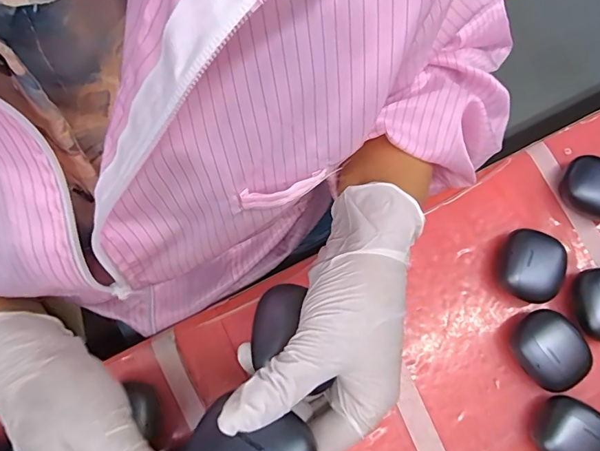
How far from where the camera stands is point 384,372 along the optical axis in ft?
0.667

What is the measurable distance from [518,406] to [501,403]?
0.043 ft

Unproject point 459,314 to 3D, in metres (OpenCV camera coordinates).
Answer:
(0.132, 0.073, 0.344)

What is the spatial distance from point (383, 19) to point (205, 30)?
0.070 m

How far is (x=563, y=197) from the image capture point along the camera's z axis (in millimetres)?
366

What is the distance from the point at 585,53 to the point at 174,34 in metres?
2.228

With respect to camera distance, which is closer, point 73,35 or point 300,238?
point 73,35

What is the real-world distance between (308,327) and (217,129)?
9.8cm

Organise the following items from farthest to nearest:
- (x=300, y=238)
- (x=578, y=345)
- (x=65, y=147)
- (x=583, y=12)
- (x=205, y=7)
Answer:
1. (x=583, y=12)
2. (x=300, y=238)
3. (x=578, y=345)
4. (x=65, y=147)
5. (x=205, y=7)

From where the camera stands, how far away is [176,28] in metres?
0.123

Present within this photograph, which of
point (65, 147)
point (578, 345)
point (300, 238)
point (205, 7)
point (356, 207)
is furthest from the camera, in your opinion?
point (300, 238)

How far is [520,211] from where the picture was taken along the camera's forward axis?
36.8 cm

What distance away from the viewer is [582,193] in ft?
1.141

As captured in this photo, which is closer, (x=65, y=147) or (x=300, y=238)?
(x=65, y=147)

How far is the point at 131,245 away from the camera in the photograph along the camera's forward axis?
0.209m

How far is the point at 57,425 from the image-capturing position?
0.197 meters

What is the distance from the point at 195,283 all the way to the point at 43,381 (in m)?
0.175

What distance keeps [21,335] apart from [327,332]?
16.5 cm

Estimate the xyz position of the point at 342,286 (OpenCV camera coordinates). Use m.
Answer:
(0.021, 0.029, 0.204)

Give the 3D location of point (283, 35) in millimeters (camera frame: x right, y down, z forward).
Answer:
(-6, -69, 153)

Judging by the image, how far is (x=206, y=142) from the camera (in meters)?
0.178

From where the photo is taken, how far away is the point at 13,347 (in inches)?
8.81

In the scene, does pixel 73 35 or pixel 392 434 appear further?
pixel 392 434
